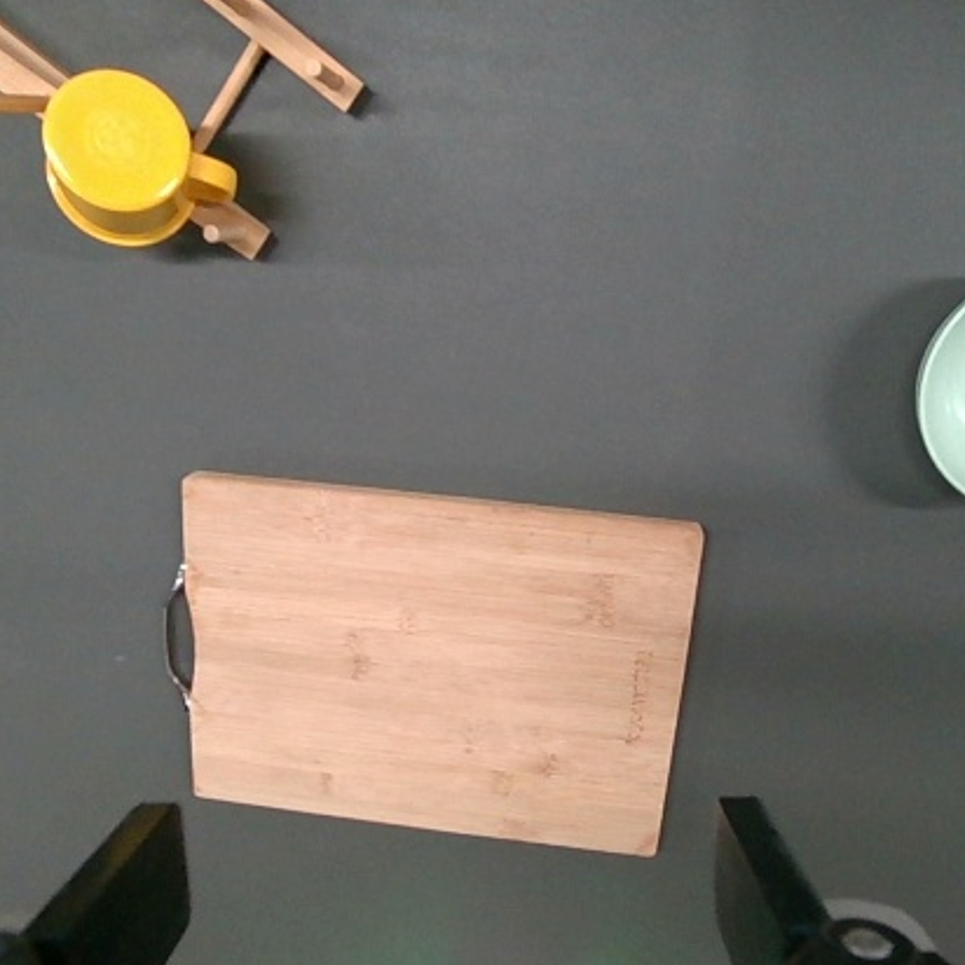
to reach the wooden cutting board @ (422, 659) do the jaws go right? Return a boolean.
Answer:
False
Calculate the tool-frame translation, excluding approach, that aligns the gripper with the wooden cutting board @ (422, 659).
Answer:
Left: 0.048m and down: 0.070m
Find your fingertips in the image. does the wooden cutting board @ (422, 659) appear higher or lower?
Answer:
Higher
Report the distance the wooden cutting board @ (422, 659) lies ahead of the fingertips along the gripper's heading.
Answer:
0.430m
